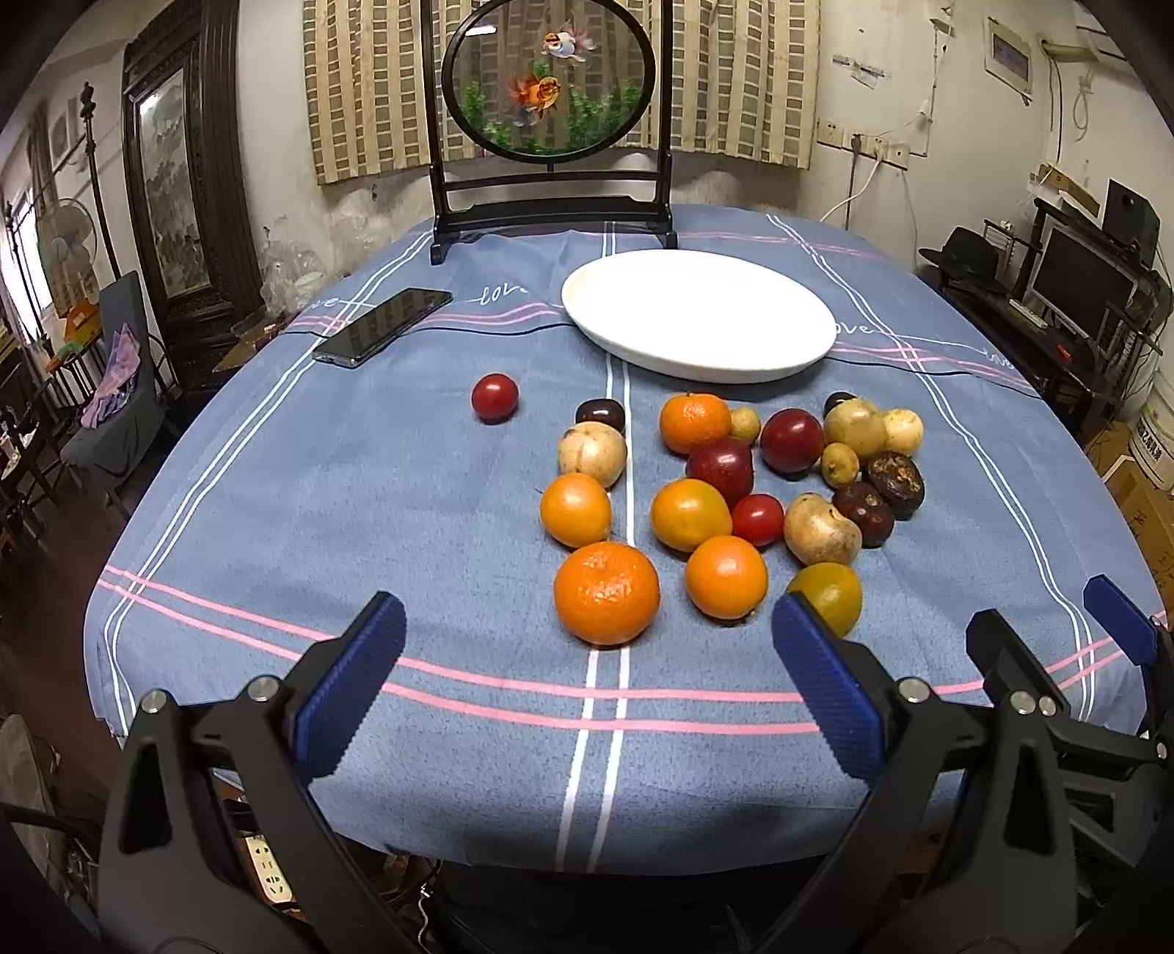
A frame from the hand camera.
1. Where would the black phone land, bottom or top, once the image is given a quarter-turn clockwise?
Top.
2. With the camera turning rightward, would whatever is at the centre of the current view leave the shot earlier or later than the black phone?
Later.
